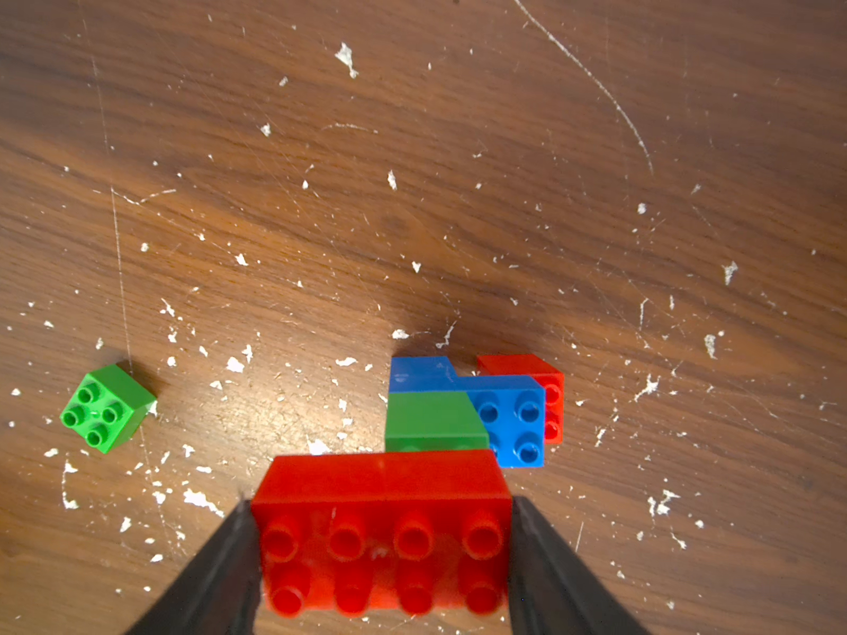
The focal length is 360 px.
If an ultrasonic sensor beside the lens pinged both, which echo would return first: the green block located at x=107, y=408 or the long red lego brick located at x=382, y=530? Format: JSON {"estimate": "the long red lego brick"}
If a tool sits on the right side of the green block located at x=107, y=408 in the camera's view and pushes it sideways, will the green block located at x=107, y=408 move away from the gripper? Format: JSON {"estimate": "yes"}
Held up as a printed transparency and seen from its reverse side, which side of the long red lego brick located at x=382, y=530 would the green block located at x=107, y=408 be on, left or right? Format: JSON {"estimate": "right"}
